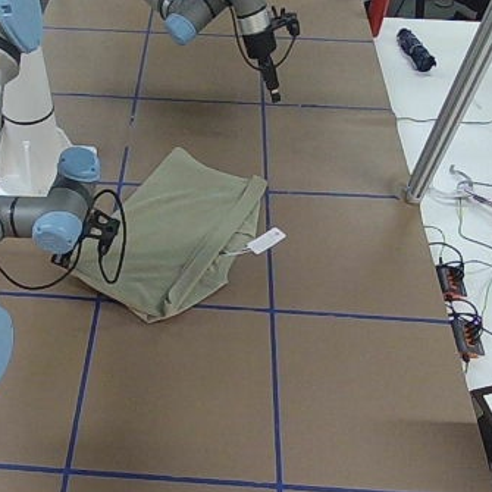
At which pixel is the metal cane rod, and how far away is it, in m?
(469, 190), 1.622 m
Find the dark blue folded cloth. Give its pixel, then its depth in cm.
(419, 55), 198.2 cm
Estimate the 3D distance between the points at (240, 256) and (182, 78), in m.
0.79
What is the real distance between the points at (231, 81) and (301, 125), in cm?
30.6
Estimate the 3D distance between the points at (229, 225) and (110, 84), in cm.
73.1
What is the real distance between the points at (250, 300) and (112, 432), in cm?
44.2
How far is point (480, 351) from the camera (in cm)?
128.4
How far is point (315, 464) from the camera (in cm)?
103.0
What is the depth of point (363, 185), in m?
1.48
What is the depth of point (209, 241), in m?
1.34
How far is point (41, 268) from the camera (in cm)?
130.2
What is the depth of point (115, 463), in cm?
102.9
